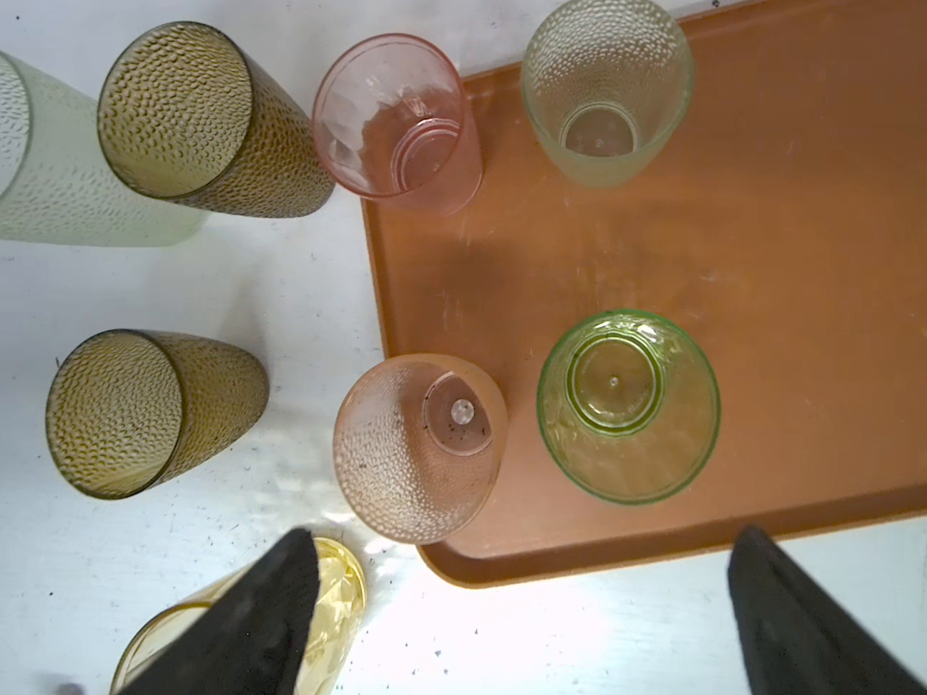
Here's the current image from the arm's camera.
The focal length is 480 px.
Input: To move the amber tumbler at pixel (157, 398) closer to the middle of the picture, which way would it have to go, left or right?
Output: right
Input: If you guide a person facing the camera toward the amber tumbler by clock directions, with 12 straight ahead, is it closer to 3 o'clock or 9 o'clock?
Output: 3 o'clock
